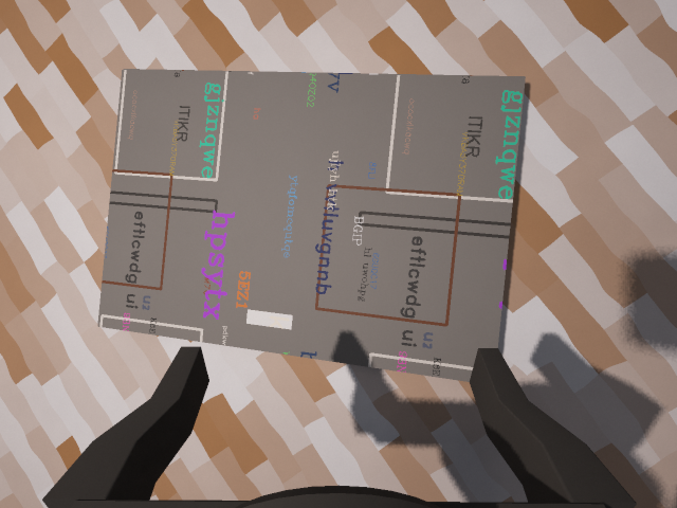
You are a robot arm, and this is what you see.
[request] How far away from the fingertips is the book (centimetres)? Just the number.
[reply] 11.4
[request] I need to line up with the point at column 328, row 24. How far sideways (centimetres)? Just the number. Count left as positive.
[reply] 0.7
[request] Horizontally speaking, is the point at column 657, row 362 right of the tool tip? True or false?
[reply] True.
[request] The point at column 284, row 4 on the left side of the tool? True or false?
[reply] True.
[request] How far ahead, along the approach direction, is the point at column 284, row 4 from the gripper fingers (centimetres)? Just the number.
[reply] 19.8
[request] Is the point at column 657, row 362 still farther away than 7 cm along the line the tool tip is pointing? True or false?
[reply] False.
